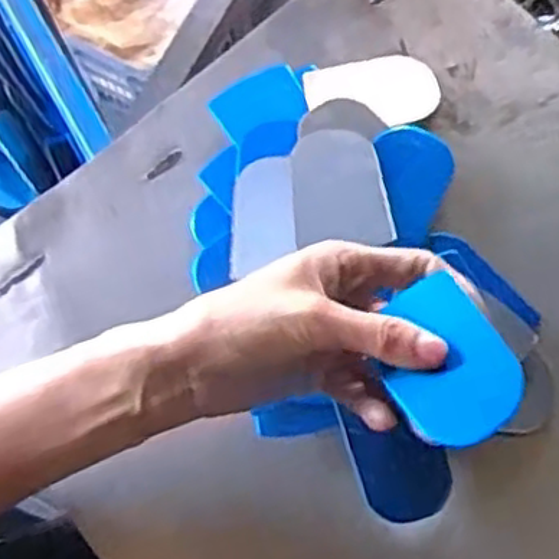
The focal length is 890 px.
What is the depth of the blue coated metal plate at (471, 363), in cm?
33.6
